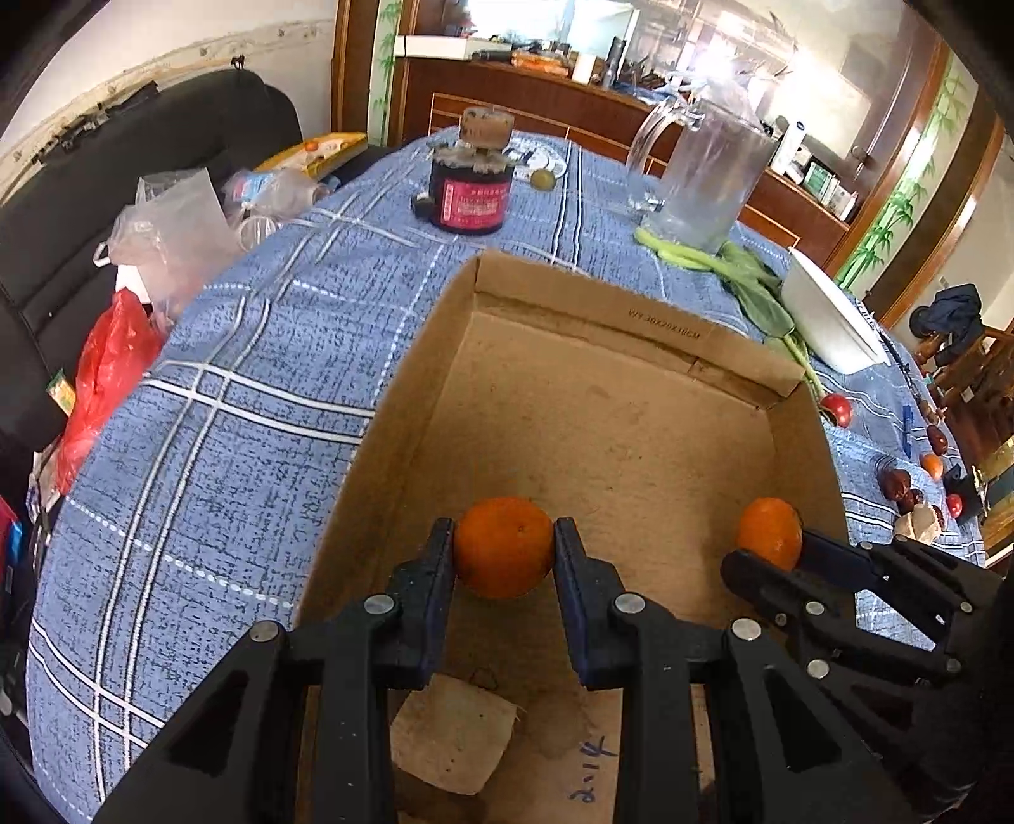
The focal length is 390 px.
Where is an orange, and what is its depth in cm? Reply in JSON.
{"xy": [505, 536], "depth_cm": 10.5}
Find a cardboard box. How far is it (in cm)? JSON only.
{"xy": [639, 419], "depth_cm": 18.2}
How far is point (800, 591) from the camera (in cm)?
9.6
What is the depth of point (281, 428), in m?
0.145
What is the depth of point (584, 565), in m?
0.094
